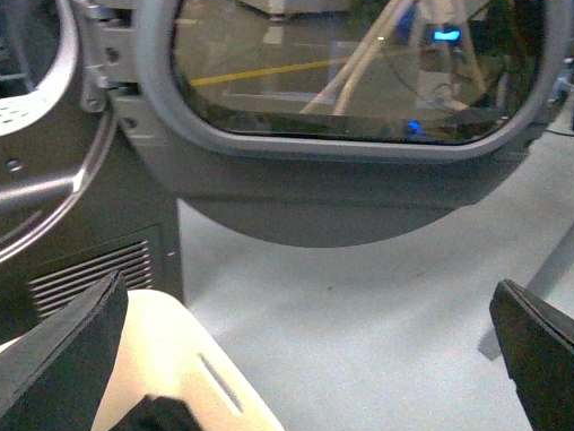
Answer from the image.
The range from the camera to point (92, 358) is 0.083 m.
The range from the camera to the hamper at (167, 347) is 0.502 m.
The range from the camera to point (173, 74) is 0.395 m.
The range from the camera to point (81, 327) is 0.078 m.
